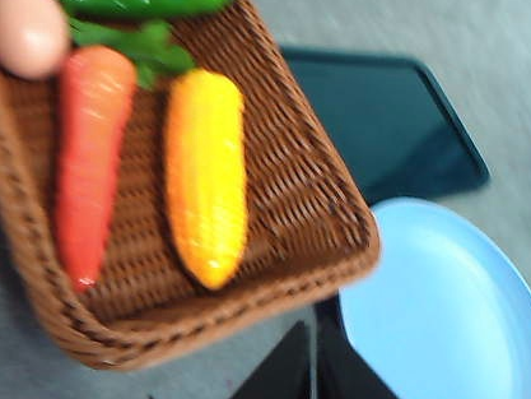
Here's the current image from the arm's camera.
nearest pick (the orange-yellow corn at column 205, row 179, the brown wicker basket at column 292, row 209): orange-yellow corn
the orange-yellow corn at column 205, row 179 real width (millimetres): 46
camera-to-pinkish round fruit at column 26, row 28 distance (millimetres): 313
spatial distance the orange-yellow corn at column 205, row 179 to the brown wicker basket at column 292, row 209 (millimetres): 74
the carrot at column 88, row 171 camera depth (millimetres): 295
